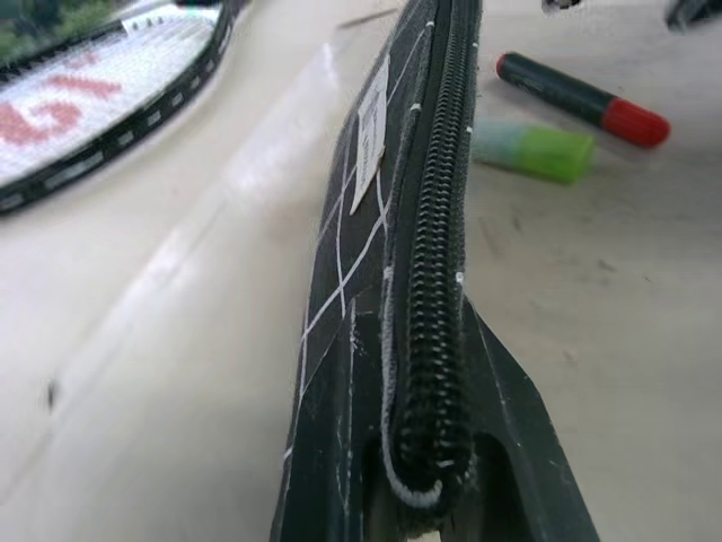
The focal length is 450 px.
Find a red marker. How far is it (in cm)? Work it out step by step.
Location: (595, 106)
Edge pixels: (575, 114), (589, 85)
Size in the image = sqrt((589 - 575)**2 + (114 - 85)**2) = 32 px
Physical size ~ 1.6 cm
Depth = focal length * physical size / size in the image = 450 * 1.6 / 32 = 22.5 cm
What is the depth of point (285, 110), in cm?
30.0
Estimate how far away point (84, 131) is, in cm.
30.9
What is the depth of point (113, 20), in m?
0.431
